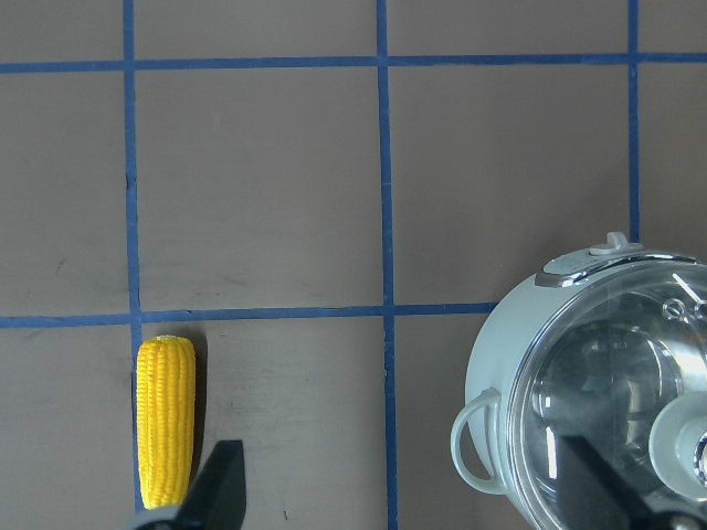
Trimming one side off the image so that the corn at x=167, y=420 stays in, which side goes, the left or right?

right

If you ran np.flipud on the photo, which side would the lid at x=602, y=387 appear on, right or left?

right

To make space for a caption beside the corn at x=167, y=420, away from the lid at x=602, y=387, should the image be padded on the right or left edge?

left

